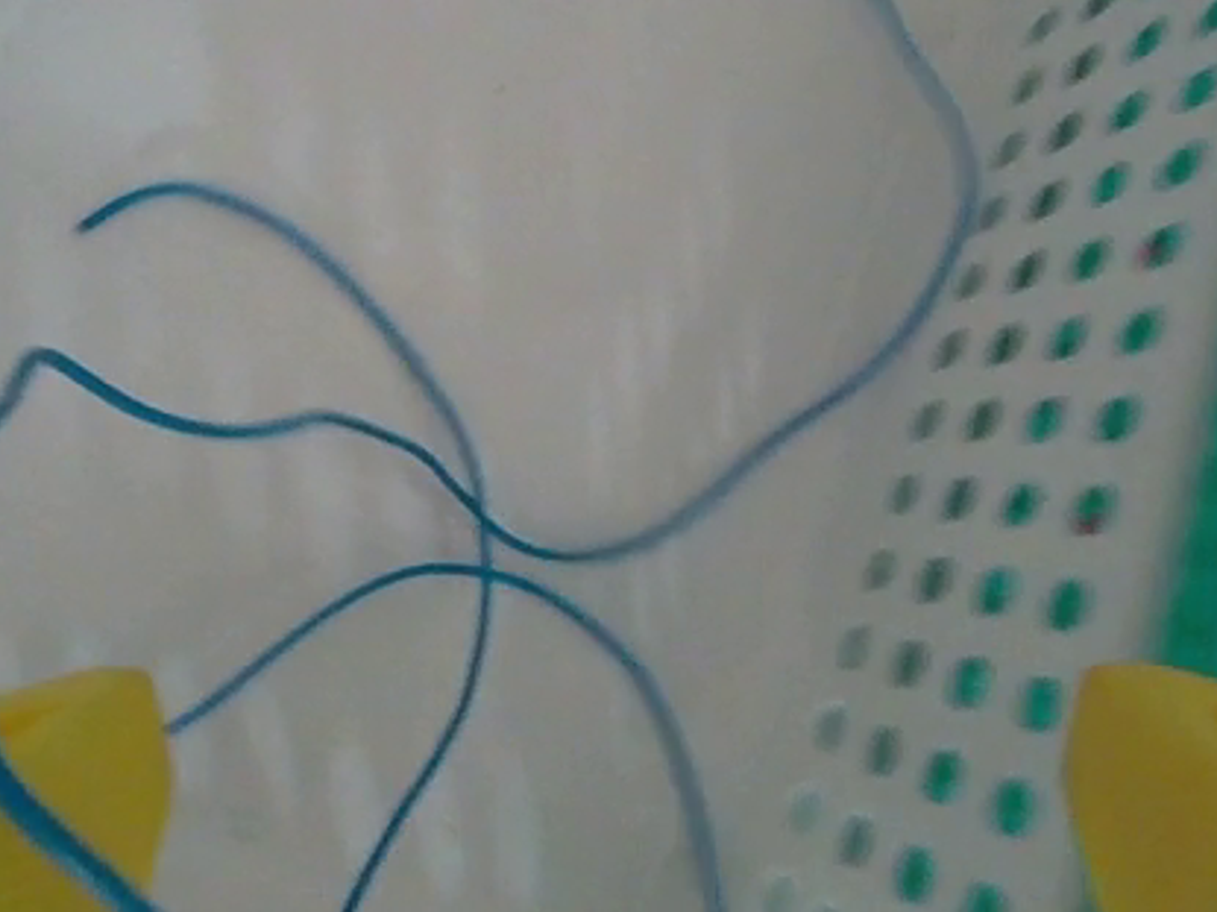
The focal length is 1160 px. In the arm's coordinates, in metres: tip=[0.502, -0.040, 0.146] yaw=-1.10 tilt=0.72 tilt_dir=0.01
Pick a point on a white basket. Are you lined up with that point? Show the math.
White basket: at (1063, 321)
Going straight down, the gripper lands at: (366, 607)
Gap right in the picture ≈ 0.107 m
Gap up in the picture ≈ 0.048 m
Picture right, in the arm's axes = (cos(yaw), sin(yaw)) = (cos(-1.10), sin(-1.10)) = (0.454, -0.891)
Picture up, in the arm's axes = (-sin(yaw), cos(yaw)) = (0.891, 0.454)
Move = gap right × picture right + gap up × picture up = 0.107 × (0.454, -0.891) + 0.048 × (0.891, 0.454) = (0.091, -0.074) m
Goal = tip + move = (0.502, -0.040) + (0.091, -0.074) = (0.593, -0.114) m
Distance to move = √(0.091² + (-0.074)²) = 0.117 m
Lined up (within 0.02 m)? 0.117 ≥ 0.02, so no
